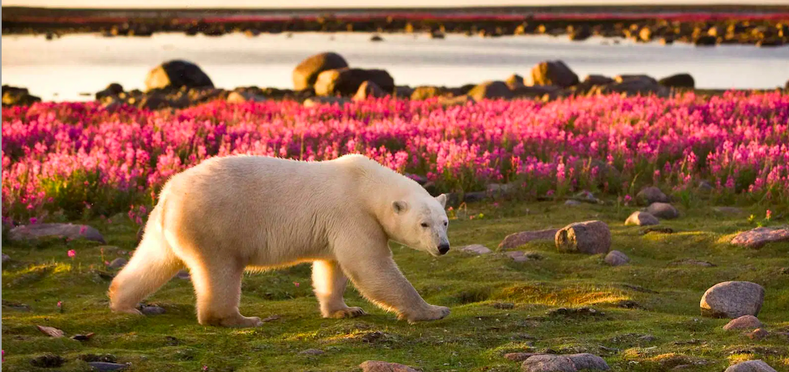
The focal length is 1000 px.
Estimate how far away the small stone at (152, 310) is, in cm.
845.3
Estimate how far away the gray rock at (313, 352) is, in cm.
674.6
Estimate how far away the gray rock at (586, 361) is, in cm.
607.4
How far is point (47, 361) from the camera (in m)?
6.160
